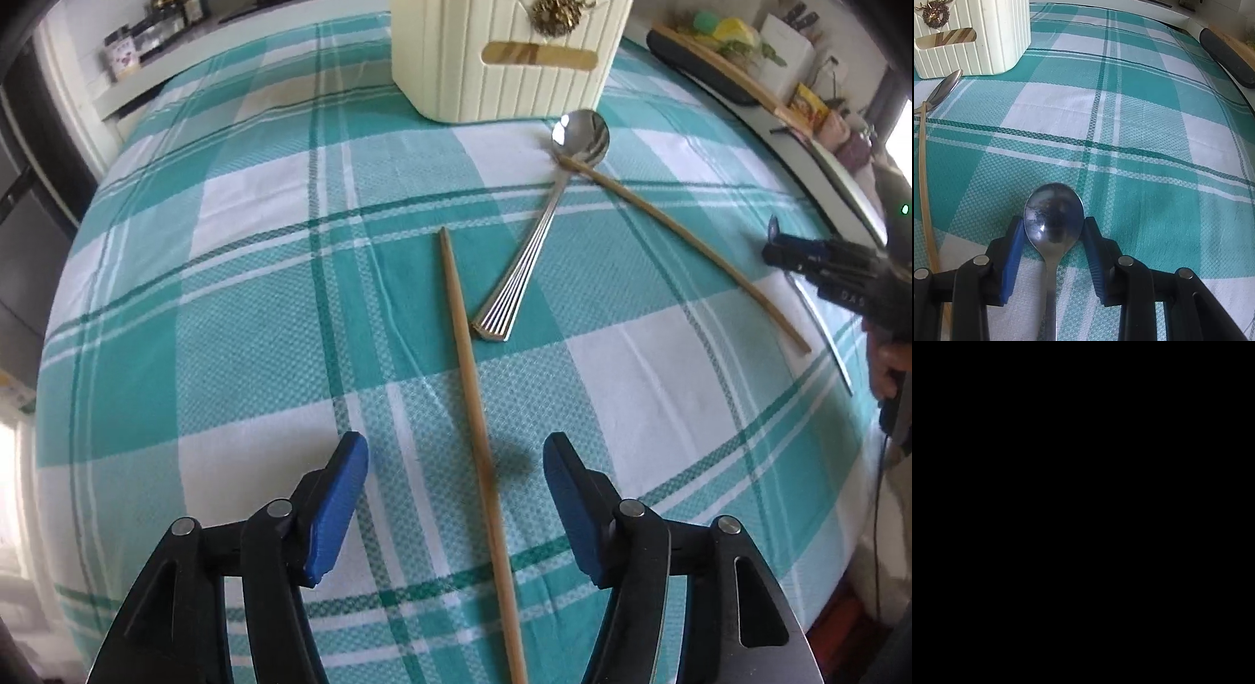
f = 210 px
the plain steel spoon seen at <1054, 220> → the surface at <964, 112> length (mm) = 147
the plain steel spoon seen at <1054, 220> depth value (mm) = 109
the surface at <1114, 124> camera depth (mm) = 182
distance from camera to the surface at <1005, 118> (mm) = 171
the surface at <964, 112> or the surface at <1109, 317> nearer camera = surface at <1109, 317>
